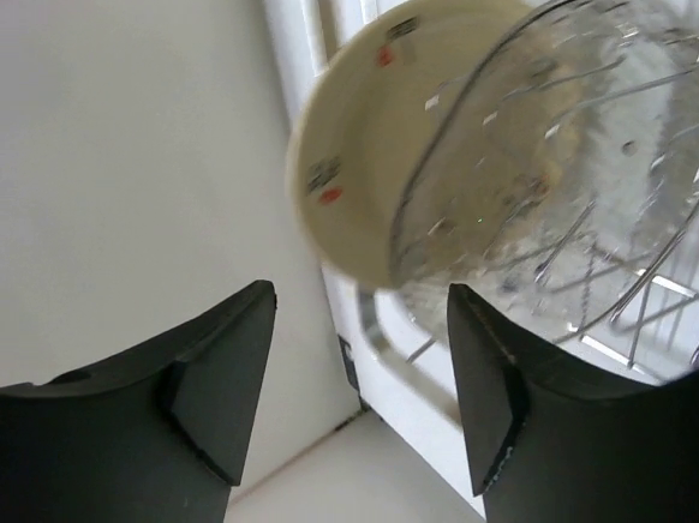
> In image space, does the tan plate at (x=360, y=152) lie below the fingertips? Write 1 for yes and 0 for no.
0
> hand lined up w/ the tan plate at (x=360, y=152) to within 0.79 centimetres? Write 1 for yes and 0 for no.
0
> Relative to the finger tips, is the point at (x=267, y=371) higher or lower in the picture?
lower
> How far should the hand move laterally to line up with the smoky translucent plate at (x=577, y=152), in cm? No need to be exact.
right by 12
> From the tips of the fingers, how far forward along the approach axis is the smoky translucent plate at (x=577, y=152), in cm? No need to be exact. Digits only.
12
